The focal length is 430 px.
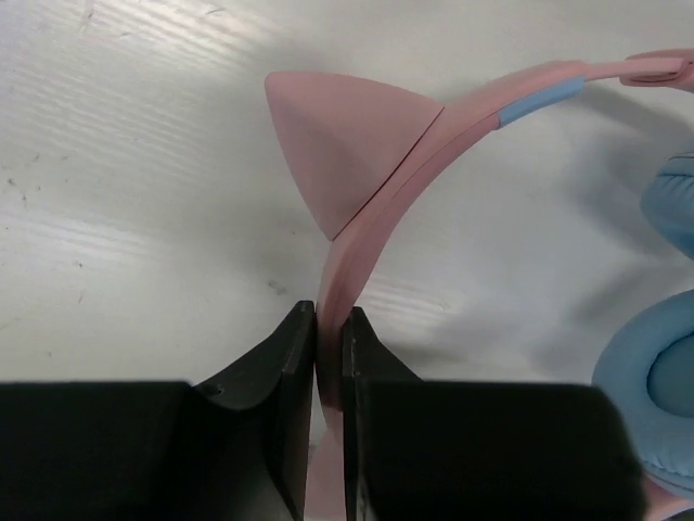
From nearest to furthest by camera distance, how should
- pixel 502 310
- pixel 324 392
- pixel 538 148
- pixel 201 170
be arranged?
1. pixel 324 392
2. pixel 201 170
3. pixel 538 148
4. pixel 502 310

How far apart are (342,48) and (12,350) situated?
0.558 ft

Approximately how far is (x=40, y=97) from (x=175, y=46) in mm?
46

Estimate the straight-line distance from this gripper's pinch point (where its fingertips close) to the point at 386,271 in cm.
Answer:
4.3

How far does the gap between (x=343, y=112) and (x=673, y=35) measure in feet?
0.49

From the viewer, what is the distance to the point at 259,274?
0.17 meters

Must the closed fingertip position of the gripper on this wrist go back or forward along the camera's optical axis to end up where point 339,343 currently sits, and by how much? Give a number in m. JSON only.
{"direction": "back", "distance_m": 0.023}

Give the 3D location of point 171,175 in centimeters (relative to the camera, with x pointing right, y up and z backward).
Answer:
(-6.3, 3.2, -15.2)

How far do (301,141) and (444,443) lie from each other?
0.10 metres

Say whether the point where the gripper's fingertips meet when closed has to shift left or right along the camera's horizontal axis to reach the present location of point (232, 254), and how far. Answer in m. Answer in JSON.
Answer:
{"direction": "left", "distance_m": 0.039}

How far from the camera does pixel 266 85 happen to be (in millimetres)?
120

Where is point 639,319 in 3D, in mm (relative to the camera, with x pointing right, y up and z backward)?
(122, -23, -176)

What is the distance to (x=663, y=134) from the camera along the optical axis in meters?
0.18

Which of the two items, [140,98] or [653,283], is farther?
[653,283]

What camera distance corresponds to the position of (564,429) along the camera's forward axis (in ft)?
0.10

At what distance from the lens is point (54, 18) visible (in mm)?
128

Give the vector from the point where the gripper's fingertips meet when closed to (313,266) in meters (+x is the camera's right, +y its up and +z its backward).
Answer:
(-0.008, 0.016, -0.027)

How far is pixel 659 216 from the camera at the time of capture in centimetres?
13.8

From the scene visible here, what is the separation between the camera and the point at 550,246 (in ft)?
0.64

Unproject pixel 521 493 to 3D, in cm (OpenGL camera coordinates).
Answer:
(1.2, -1.6, -2.9)

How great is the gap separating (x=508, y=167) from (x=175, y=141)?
13.0 centimetres

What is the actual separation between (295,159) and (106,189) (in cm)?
7.5

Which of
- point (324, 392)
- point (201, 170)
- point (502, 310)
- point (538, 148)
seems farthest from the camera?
point (502, 310)

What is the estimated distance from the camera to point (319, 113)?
11.4 cm

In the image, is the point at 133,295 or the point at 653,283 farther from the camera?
the point at 653,283

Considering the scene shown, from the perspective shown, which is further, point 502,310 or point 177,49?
point 502,310

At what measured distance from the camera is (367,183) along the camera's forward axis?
0.11 metres
